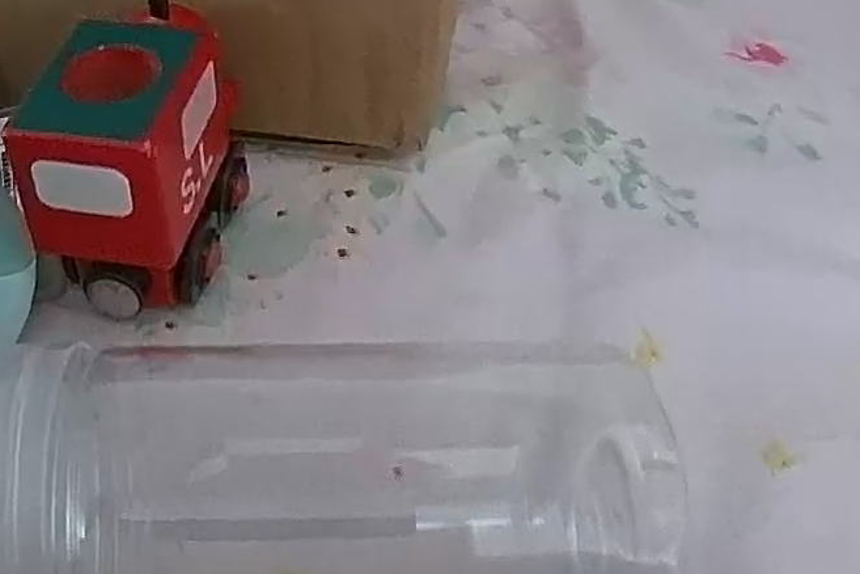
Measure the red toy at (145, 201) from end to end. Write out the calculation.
Actual span ≈ 5.6 cm
Opposite edges: (86, 22), (180, 304)
Span in the image = √((180 - 86)² + (304 - 22)²) = 297 px
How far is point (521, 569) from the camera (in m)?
0.120
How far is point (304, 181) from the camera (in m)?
0.208
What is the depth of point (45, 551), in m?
0.105
